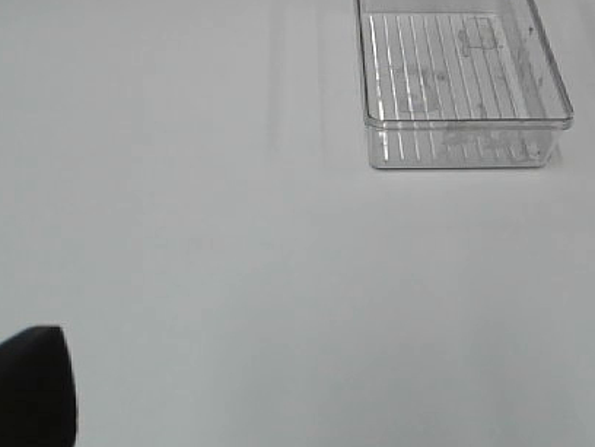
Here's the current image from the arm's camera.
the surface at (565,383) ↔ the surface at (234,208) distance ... 220 mm
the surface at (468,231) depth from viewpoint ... 442 mm
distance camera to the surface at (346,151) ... 486 mm
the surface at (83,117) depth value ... 510 mm
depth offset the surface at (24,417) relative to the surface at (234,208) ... -349 mm
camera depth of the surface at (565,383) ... 379 mm
